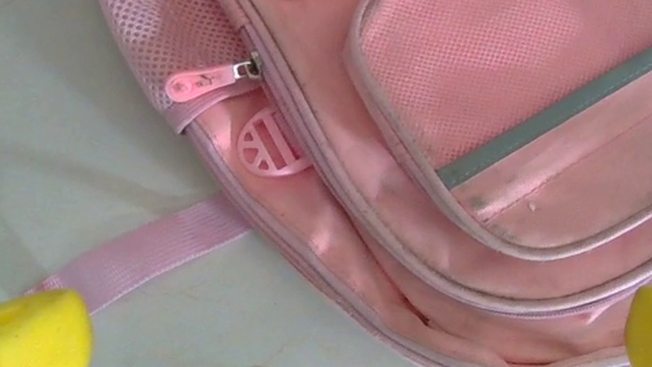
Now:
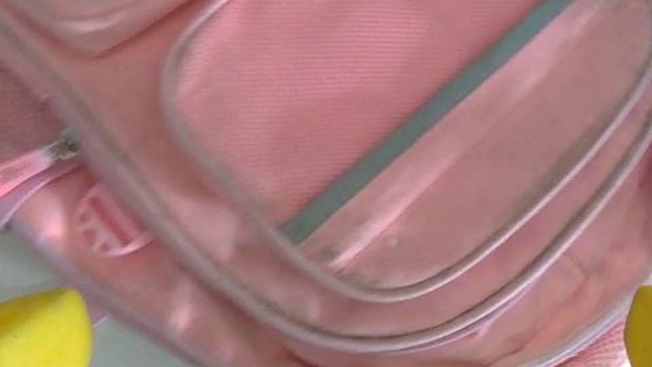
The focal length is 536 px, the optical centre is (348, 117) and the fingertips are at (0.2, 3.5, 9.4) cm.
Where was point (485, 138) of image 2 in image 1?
[627, 131]
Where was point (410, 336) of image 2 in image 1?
[529, 302]
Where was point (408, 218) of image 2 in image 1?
[549, 187]
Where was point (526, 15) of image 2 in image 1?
out of view
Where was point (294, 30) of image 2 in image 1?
[467, 4]
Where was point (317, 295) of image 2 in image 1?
[448, 247]
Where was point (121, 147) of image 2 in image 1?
[299, 78]
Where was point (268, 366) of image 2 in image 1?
[388, 305]
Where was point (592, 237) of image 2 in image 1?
out of view
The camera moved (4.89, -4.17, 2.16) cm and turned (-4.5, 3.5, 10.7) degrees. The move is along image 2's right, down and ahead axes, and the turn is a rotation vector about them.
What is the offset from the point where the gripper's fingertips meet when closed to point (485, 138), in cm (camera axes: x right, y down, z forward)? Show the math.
Match in image 1: (627, 131)
Lens distortion: small
Corrected for the turn = (627, 131) rotated by (4.5, -3.5, -10.7) degrees = (582, 41)
Disparity in x = 582 - 485 = 97 px
Pixels from centre = 582 - 348 = 234 px
Depth = (focal length * move right - pixels from centre * move ahead) / disparity = (536 * 4.89 - 234 * 2.16) / 97 = (2621.04 - 505.44) / 97 = 2115.6 / 97 = 21.8 cm
Right of the camera = (x - centre x) * depth / focal length = (485 - 348) * 21.8 / 536 = 5.6 cm
Down from the camera = (y - centre y) * depth / focal length = (138 - 117) * 21.8 / 536 = 0.9 cm
Offset = (right, down, depth) - fingertips = (5.6, 0.9, 21.8) - (0.2, 3.5, 9.4) = (5.4, -2.6, 12.4) cm
Is that point where the fingertips would close? no
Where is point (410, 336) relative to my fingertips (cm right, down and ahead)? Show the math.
Match in image 1: (529, 302)
Lens distortion: small
Corrected for the turn = (529, 302) rotated by (4.5, -3.5, -10.7) degrees = (516, 221)
Disparity in y = 221 - 336 = -115 px
Pixels from centre = 221 - 117 = 104 px
Depth = (focal length * move down - pixels from centre * move ahead) / disparity = (536 * (-4.17) - 104 * 2.16) / (-115) = (-2235.12 - 224.64) / (-115) = -2459.76 / (-115) = 21.4 cm
Right of the camera = (x - centre x) * depth / focal length = (410 - 348) * 21.4 / 536 = 2.5 cm
Down from the camera = (y - centre y) * depth / focal length = (336 - 117) * 21.4 / 536 = 8.7 cm
Offset = (right, down, depth) - fingertips = (2.5, 8.7, 21.4) - (0.2, 3.5, 9.4) = (2.3, 5.2, 12.0) cm
Is that point where the fingertips would close? no
